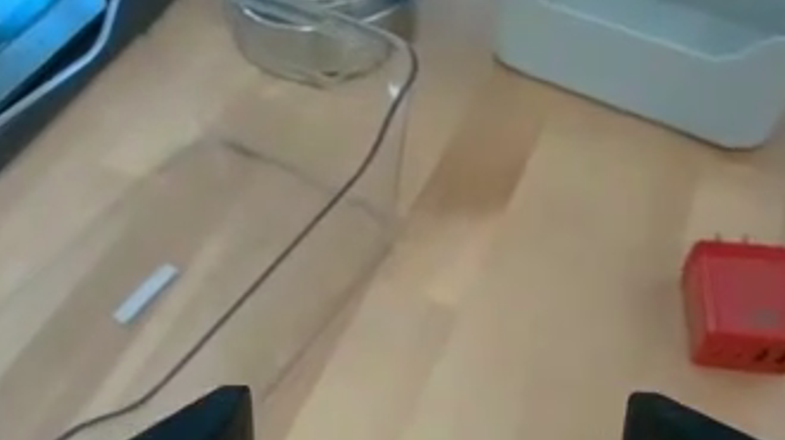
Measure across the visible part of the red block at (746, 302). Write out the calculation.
Actual span ≈ 6.0 cm
Edge pixels: (746, 243), (746, 369)
Apparent span = 369 - 243 = 126 px
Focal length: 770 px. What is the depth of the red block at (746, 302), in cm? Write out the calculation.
Distance = focal length · actual span / apparent span = 770 · 6.0 / 126 = 36.7 cm
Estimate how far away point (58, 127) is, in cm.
48.3
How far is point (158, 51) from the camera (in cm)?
52.8
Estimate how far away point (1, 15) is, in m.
2.122
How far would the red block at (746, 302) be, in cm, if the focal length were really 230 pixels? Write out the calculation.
Distance = focal length · actual span / apparent span = 230 · 6.0 / 126 = 11.0 cm
